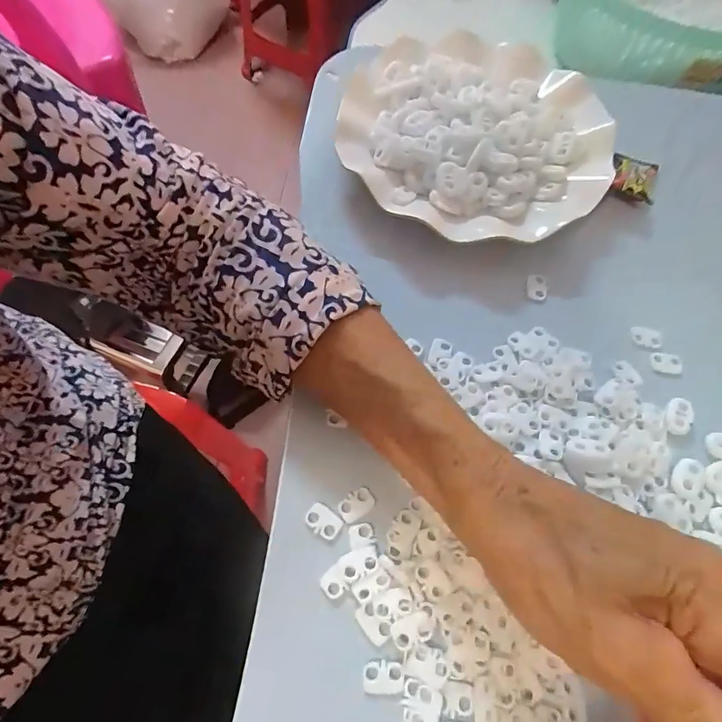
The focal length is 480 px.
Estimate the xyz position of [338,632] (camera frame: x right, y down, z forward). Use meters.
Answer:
(-0.010, 0.124, 0.217)

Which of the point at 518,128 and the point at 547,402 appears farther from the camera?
the point at 518,128

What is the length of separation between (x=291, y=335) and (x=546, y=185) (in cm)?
21.0

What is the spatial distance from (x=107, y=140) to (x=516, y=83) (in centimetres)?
28.4

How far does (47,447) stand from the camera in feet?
1.027

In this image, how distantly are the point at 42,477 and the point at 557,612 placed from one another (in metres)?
0.309

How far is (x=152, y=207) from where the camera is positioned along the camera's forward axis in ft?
0.751

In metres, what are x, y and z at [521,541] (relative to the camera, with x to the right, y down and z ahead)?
(0.054, 0.061, 0.160)

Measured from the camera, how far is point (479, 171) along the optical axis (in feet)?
0.998

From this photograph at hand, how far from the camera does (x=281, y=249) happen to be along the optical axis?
0.782 ft

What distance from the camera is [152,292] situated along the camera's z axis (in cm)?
28.5

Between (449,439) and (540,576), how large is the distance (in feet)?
0.183

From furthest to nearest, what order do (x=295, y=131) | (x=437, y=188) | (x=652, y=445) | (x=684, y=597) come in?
1. (x=295, y=131)
2. (x=437, y=188)
3. (x=652, y=445)
4. (x=684, y=597)

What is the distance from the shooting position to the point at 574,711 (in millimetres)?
207

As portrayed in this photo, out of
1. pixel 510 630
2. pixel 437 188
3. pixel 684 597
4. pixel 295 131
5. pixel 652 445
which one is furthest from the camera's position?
pixel 295 131

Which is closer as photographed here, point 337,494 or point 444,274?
point 337,494

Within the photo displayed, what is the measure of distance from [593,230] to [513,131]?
8.4 centimetres

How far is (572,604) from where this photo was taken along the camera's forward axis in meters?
0.146

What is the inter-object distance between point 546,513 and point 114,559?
0.321 m

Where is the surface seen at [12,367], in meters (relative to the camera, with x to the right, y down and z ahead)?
(-0.203, 0.004, 0.278)

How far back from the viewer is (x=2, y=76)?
17.1cm

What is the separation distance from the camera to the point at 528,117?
327 mm
